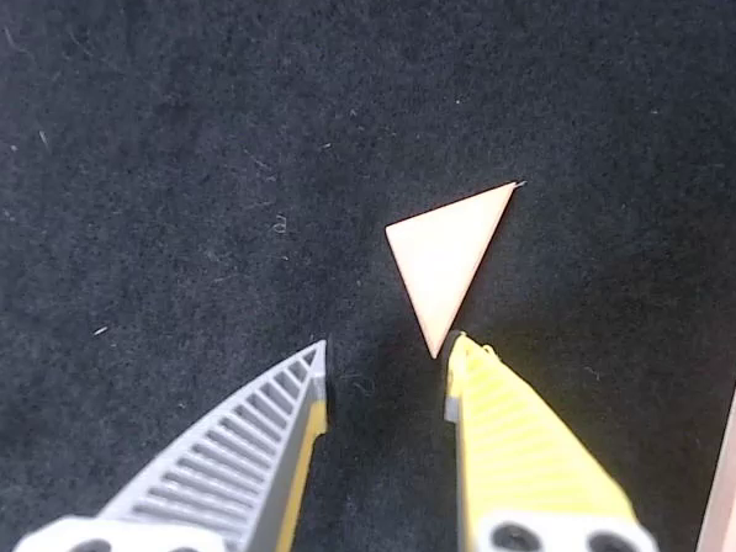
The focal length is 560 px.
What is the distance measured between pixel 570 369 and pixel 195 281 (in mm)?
102

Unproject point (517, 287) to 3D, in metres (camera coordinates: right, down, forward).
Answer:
(0.040, 0.003, 0.150)

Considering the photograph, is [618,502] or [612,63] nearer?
[618,502]

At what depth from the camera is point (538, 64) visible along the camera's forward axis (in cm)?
15.3

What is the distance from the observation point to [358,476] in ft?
0.48

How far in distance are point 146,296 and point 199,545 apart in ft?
0.31

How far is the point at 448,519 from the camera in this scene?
148 millimetres

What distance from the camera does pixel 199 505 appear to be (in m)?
0.08

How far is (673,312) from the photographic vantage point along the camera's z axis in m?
0.15

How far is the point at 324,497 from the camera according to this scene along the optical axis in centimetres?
14.7

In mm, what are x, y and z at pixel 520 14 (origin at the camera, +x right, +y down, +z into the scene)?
(41, -71, 153)

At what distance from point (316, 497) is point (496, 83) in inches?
4.74

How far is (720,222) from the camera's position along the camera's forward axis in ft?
0.50

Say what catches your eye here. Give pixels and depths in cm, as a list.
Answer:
- pale wooden triangle (449, 249): 15.0 cm

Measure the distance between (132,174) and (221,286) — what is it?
3.9 cm

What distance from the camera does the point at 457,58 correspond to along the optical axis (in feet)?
0.50

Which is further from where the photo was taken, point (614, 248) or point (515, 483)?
point (614, 248)

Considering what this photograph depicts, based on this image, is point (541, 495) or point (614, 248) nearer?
point (541, 495)
